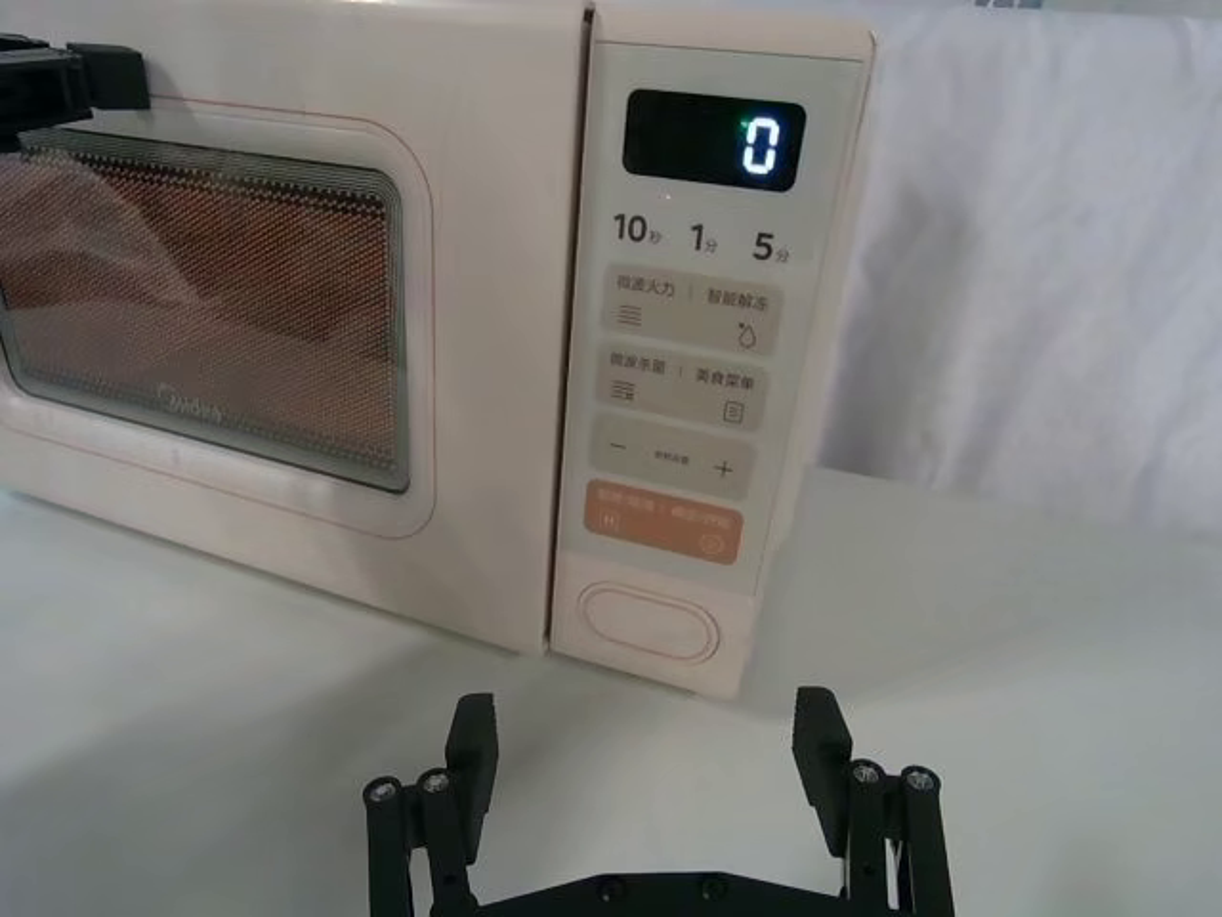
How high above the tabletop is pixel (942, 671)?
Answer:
0.0 cm
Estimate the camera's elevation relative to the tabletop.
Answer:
23.0 cm
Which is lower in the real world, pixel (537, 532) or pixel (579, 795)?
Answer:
pixel (579, 795)
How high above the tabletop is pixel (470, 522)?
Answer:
6.6 cm
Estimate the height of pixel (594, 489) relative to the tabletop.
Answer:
9.5 cm
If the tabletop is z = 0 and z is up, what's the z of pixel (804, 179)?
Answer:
21.0 cm
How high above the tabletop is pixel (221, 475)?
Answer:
5.5 cm
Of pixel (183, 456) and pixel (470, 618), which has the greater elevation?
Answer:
pixel (183, 456)
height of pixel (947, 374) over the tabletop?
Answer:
5.4 cm
